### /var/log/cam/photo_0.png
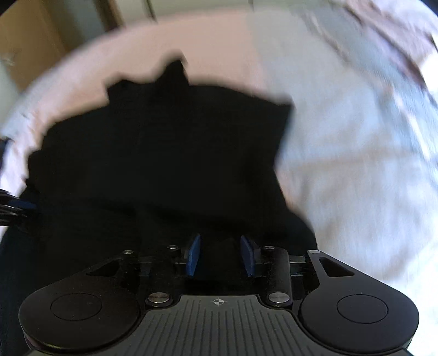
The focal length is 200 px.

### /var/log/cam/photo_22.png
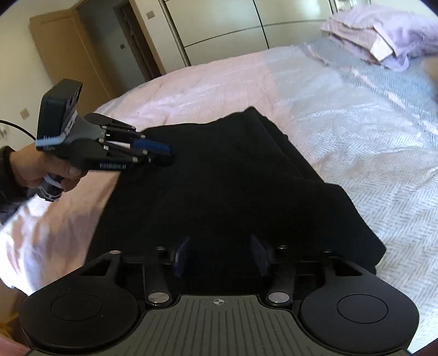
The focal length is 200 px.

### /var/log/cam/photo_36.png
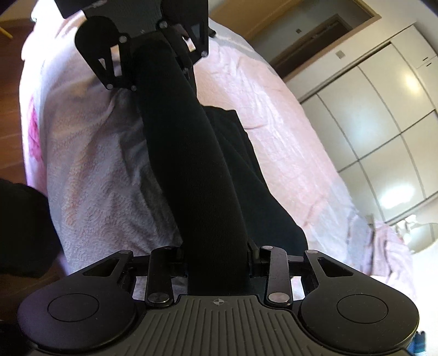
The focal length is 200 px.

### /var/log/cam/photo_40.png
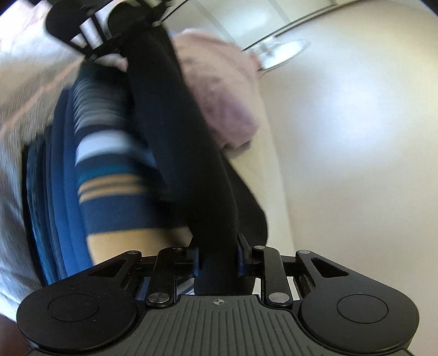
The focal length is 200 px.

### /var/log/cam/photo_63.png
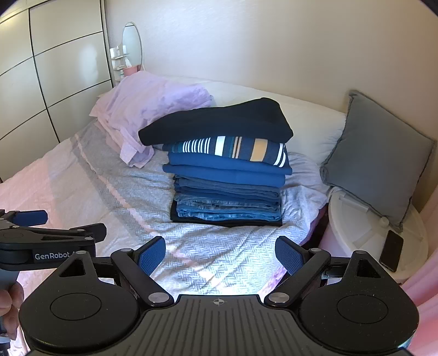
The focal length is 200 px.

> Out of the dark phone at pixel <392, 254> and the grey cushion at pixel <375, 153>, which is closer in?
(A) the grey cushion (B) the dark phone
(B) the dark phone
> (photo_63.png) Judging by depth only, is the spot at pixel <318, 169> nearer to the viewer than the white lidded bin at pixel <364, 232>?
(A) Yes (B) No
(B) No
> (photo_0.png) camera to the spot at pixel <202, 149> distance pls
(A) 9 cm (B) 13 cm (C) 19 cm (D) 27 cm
(C) 19 cm
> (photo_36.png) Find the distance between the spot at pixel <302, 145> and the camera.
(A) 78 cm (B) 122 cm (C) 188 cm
(A) 78 cm
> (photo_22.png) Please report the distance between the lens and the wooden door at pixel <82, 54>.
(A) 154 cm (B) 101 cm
(A) 154 cm
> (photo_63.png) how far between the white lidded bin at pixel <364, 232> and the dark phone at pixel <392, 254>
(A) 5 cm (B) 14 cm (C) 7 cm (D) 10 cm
(B) 14 cm
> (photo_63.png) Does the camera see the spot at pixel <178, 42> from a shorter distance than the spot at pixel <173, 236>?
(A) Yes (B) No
(B) No
